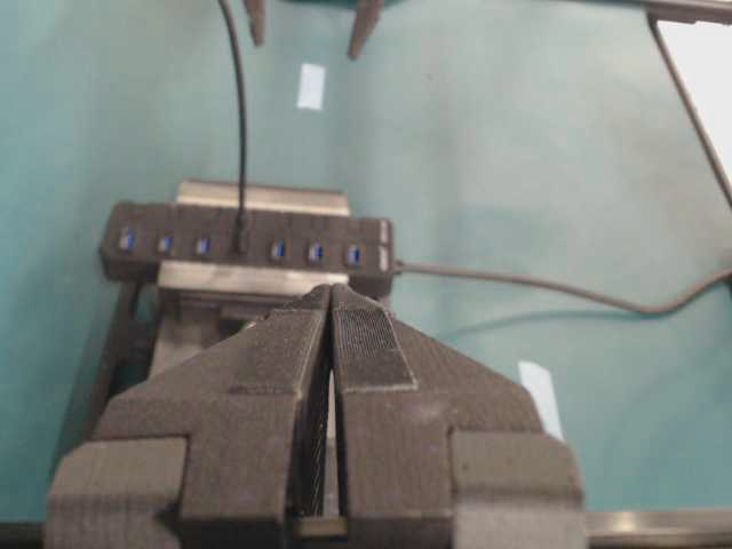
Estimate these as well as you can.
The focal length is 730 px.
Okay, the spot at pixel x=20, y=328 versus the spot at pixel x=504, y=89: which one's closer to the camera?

Of the spot at pixel x=20, y=328 and the spot at pixel x=504, y=89, the shallower in depth is the spot at pixel x=20, y=328.

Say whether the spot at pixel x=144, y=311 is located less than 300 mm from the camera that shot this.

No.

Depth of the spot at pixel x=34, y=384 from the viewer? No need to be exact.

As far as I can tell, the spot at pixel x=34, y=384 is 387 mm from the camera.

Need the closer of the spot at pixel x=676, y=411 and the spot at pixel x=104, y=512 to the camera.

Measured from the camera, the closer of the spot at pixel x=676, y=411 and the spot at pixel x=104, y=512 is the spot at pixel x=104, y=512.

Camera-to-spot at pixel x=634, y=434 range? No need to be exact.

From the lens, the spot at pixel x=634, y=434 is about 405 mm away.

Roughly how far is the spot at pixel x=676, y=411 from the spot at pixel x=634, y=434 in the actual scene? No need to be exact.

The spot at pixel x=634, y=434 lies at a distance from the spot at pixel x=676, y=411 of about 33 mm.

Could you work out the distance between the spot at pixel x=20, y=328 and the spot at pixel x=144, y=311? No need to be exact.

Straight-line distance, the spot at pixel x=20, y=328 to the spot at pixel x=144, y=311: 68 mm.

